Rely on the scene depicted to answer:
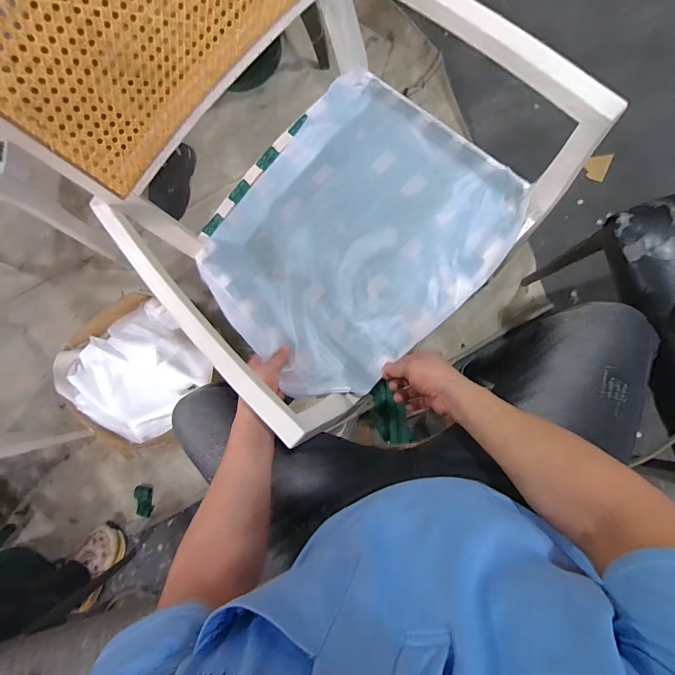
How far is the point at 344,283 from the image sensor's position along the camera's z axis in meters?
0.659

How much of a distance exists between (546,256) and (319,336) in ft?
2.424

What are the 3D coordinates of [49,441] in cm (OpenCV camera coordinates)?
(-81.2, 29.2, 103.2)

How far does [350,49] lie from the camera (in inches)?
25.33

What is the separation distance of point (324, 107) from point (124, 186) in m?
0.392

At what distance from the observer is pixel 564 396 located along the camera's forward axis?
477mm

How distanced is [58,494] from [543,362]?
1500mm

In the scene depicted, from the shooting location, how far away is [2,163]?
2.731 feet

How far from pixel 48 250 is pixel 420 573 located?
1556 mm

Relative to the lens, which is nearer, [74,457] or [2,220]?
[74,457]

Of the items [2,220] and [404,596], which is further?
[2,220]

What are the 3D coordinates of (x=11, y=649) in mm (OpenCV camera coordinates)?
(-629, 603, 708)

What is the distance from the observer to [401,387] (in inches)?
23.94

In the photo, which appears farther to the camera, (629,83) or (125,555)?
(125,555)

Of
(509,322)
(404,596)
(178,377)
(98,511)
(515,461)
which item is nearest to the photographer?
(404,596)

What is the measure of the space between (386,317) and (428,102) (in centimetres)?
84.4

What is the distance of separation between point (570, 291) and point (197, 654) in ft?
3.624

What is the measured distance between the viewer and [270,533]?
0.489m

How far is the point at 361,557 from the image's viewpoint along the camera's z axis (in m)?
0.320

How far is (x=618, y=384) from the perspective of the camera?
0.462 m

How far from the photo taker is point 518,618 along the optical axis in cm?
22.9

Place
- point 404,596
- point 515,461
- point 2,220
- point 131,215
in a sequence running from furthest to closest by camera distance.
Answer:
point 2,220, point 131,215, point 515,461, point 404,596

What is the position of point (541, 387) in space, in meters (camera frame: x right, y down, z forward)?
(0.277, 0.069, 0.499)
